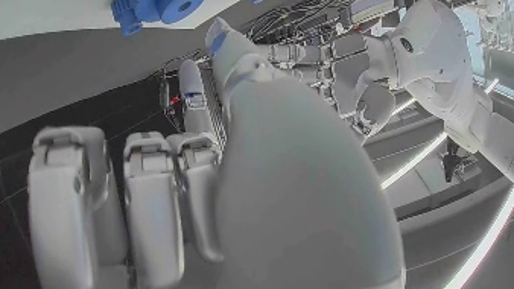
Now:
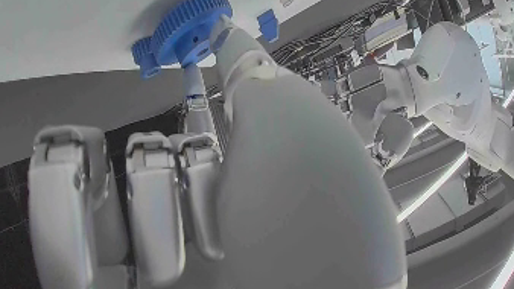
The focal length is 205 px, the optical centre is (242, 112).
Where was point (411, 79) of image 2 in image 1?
[394, 51]
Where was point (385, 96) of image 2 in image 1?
[368, 66]
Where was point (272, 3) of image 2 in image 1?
out of view
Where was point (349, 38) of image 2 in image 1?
[334, 9]
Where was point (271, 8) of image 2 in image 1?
out of view
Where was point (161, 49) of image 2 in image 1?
out of view
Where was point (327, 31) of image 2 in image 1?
out of view
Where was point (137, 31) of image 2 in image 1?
out of view
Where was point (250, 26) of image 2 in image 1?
out of view
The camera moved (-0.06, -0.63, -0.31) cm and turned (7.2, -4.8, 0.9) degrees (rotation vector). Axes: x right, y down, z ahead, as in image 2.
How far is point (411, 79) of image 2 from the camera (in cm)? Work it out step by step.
Same point in image 1: (394, 51)
Lens distortion: too large to triangulate
Depth ≈ 21.2 cm
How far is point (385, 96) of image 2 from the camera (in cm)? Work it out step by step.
Same point in image 1: (368, 66)
Lens distortion: too large to triangulate
Depth ≈ 22.5 cm
